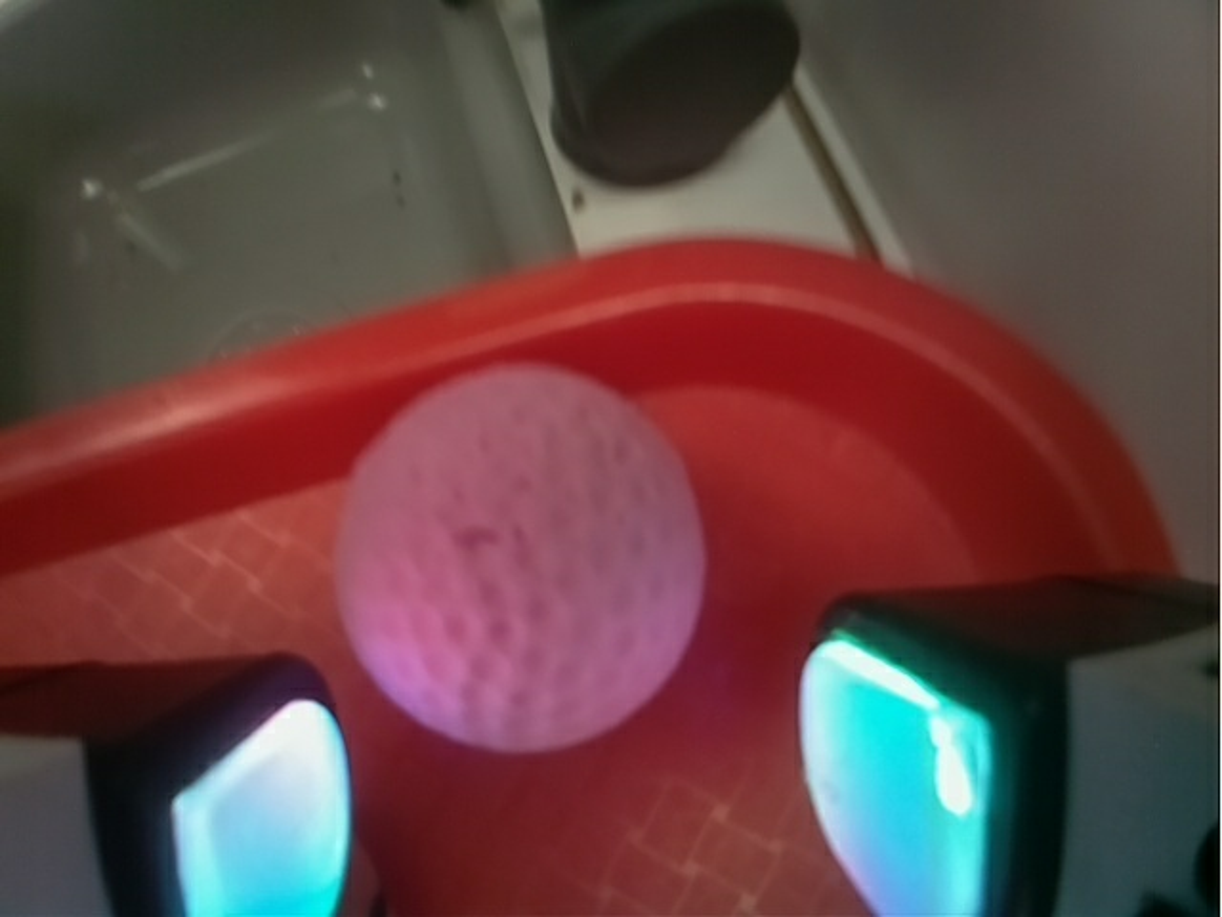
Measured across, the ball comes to four centimetres.
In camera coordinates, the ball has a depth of five centimetres.
